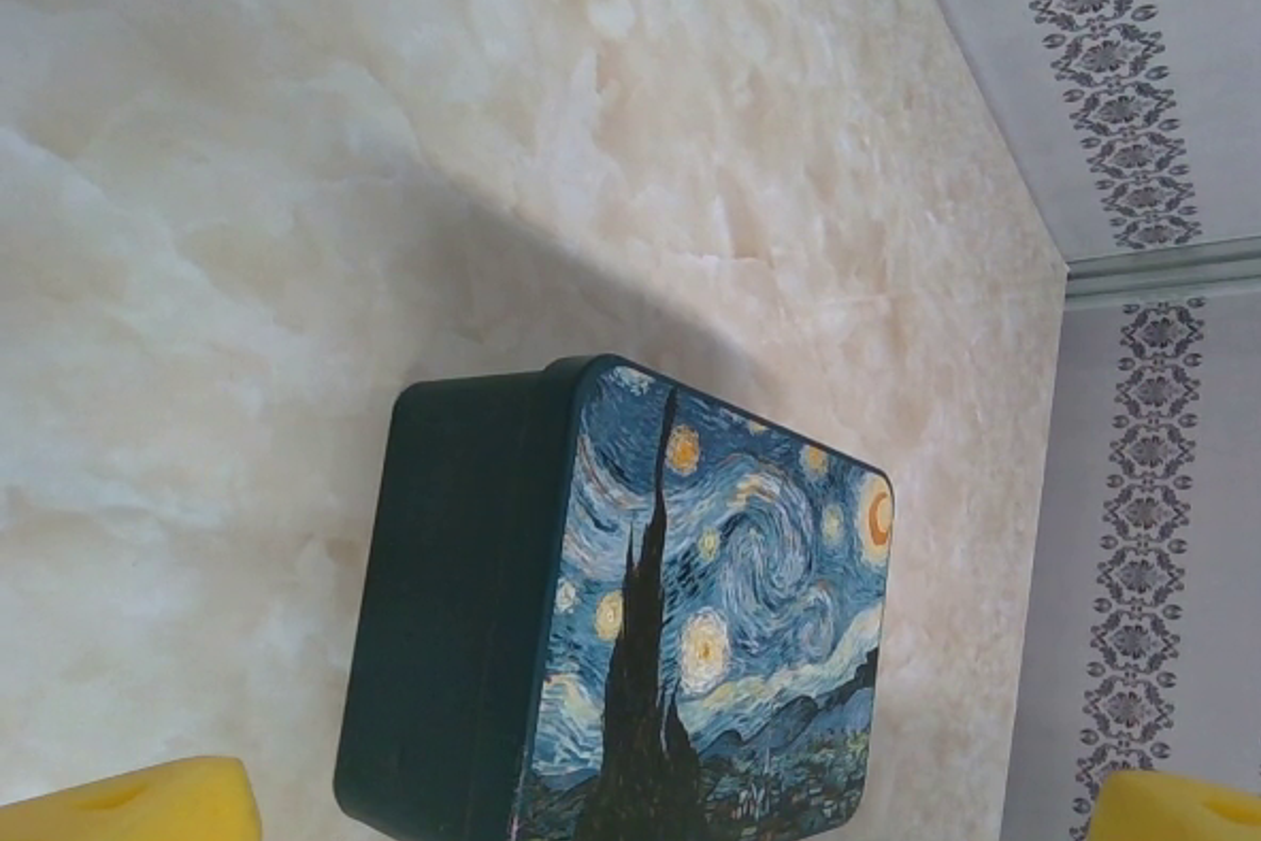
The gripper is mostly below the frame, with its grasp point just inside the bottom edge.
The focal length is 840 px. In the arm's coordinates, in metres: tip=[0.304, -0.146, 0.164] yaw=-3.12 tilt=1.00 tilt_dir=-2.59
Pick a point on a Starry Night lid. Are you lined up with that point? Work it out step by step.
Starry Night lid: pixel (714, 644)
Spot straight below the gripper: (126, 647)
Gap right in the picture ~ 0.116 m
Gap up in the picture ~ -0.007 m
Picture right, in the arm's axes = (cos(yaw), sin(yaw)) = (cos(-3.12), sin(-3.12)) = (-1.000, -0.022)
Picture up, in the arm's axes = (-sin(yaw), cos(yaw)) = (0.022, -1.000)
Move = gap right * picture right + gap up * picture up = 0.116 * (-1.000, -0.022) + (-0.007) * (0.022, -1.000) = (-0.116, 0.004) m
New position = tip + move = (0.304, -0.146) + (-0.116, 0.004) = (0.188, -0.142) m
Length of the move = sqrt((-0.116)**2 + 0.004**2) = 0.116 m
Lined up (within 0.02 m)? 0.116 >= 0.02, so no
